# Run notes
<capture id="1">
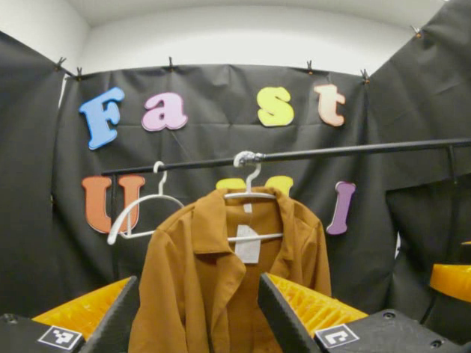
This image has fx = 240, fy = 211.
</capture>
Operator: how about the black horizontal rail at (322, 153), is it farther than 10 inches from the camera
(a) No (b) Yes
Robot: b
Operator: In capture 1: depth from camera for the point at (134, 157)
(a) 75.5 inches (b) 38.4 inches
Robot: b
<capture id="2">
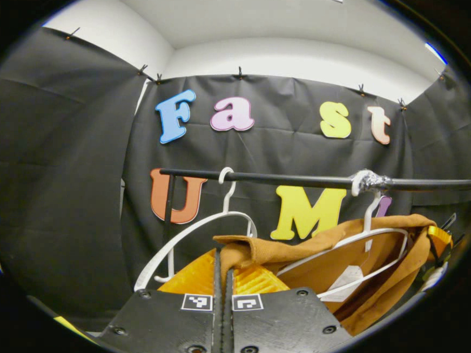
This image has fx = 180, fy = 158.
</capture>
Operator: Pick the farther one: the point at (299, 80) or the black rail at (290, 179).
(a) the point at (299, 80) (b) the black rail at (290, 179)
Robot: a
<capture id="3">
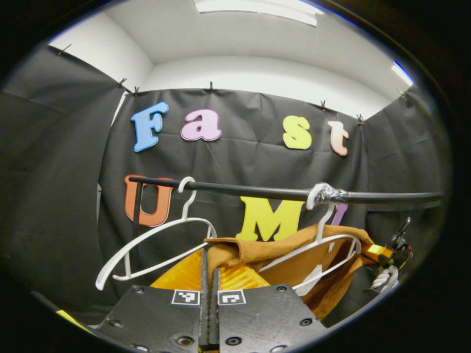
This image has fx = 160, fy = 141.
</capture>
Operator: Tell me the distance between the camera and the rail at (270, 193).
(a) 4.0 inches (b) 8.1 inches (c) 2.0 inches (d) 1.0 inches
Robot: b
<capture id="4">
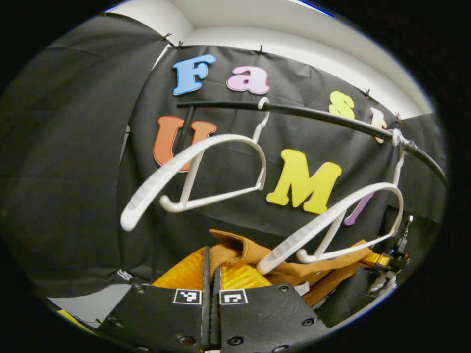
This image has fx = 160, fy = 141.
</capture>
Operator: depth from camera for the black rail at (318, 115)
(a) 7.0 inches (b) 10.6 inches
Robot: a
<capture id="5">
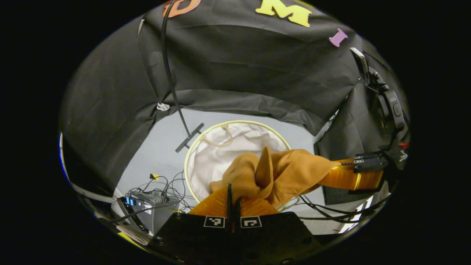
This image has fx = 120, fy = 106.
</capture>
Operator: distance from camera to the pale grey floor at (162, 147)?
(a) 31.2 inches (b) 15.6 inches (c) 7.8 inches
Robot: a
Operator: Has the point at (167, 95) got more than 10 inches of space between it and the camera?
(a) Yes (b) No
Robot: a
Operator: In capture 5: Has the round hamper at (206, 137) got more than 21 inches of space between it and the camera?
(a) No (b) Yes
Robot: a
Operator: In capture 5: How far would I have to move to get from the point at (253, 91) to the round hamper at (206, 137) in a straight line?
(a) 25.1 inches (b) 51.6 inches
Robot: a
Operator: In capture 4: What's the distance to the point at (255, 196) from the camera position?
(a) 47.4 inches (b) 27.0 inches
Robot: b
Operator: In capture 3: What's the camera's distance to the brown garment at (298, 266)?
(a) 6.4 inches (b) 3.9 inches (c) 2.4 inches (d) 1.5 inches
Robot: a
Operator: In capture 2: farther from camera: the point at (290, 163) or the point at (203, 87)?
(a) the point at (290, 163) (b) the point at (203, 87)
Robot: b
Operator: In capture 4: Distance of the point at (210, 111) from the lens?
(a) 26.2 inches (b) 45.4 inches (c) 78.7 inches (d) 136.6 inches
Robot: a
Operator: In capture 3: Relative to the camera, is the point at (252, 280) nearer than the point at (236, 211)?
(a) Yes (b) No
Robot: a
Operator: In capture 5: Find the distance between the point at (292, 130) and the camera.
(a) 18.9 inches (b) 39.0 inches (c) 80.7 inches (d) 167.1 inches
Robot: b
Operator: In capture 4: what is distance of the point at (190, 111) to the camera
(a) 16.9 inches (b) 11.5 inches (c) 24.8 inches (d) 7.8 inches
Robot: b
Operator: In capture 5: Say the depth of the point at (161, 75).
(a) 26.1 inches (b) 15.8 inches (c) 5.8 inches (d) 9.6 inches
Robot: a
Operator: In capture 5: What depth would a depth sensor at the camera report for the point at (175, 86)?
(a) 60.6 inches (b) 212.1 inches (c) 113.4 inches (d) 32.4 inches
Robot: d
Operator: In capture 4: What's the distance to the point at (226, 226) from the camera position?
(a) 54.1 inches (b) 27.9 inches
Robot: b
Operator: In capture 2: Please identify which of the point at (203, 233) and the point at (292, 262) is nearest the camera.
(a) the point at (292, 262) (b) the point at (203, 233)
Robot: a
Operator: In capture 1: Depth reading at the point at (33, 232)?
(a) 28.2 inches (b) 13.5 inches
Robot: a
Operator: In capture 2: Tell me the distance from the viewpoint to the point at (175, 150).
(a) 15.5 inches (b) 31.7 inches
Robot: b
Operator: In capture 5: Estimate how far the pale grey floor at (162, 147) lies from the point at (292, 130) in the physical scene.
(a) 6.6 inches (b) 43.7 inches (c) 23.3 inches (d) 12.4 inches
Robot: b
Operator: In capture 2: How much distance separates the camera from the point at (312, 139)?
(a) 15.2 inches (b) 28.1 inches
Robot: b
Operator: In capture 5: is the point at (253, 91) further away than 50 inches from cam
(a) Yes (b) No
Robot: b
